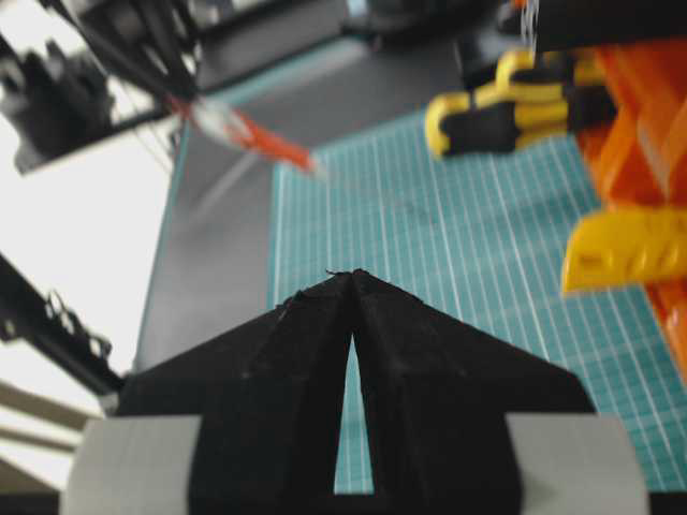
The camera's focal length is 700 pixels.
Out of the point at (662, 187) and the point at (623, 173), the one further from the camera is the point at (623, 173).
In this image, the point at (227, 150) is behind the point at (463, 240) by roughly 8.0 inches.
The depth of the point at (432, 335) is 3.8 inches.
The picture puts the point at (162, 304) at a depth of 24.2 inches.
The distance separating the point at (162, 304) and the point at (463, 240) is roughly 10.7 inches.
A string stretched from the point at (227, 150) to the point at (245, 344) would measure 25.7 inches.
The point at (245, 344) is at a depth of 3.6 inches.
